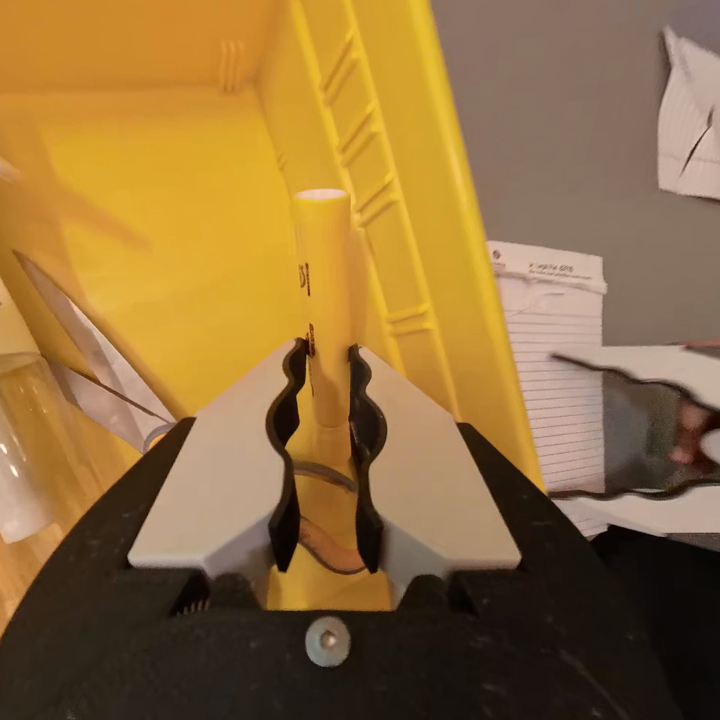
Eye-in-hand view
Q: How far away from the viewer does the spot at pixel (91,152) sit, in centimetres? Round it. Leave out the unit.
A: 16
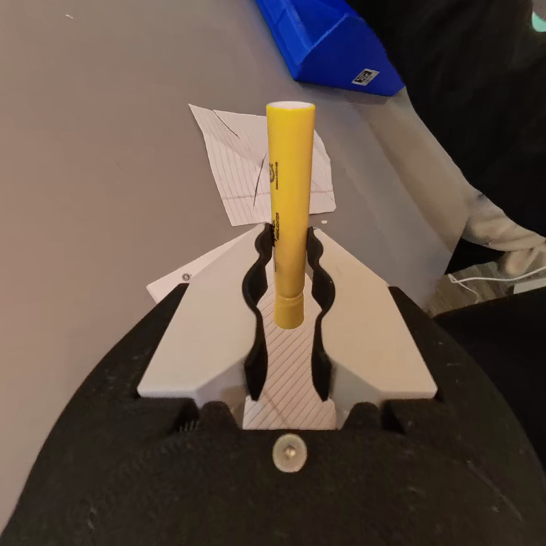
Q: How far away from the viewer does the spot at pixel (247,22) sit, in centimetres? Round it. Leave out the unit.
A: 36
